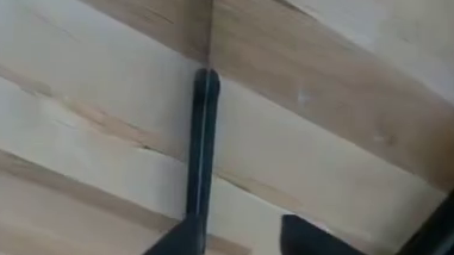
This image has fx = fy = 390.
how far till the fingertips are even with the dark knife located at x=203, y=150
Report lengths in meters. About 0.104 metres.
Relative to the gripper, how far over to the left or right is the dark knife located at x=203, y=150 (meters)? 0.015 metres to the left.
